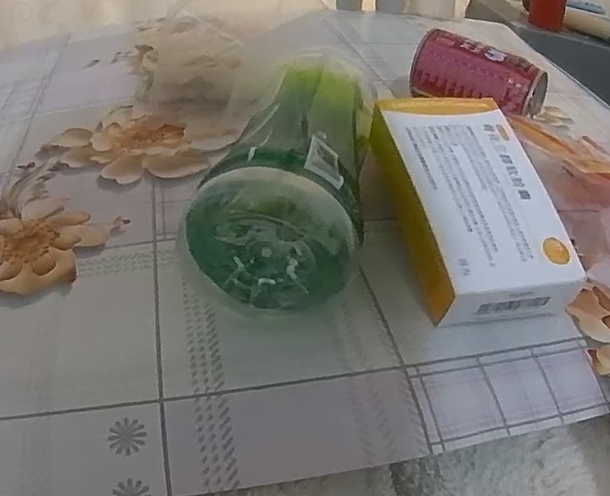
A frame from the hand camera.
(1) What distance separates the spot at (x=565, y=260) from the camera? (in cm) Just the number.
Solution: 21.7
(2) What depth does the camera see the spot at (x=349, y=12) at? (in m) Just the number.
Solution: 0.615
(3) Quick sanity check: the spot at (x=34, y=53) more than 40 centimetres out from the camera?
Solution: yes
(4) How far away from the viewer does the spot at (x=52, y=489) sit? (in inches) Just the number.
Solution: 6.0
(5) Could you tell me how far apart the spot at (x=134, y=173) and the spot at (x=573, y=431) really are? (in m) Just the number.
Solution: 0.268
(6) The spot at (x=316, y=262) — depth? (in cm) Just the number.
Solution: 19.5
